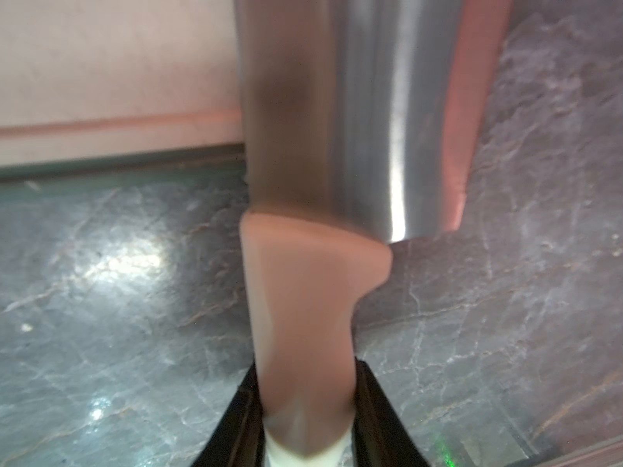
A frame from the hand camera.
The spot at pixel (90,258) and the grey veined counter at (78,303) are 1.4 cm apart.
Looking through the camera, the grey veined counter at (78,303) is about 7.0 cm away.
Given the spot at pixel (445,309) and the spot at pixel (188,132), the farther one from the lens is the spot at pixel (445,309).
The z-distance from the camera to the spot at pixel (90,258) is 6.6 cm.
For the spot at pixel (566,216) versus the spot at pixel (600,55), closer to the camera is the spot at pixel (600,55).
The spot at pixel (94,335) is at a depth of 7.5 cm.
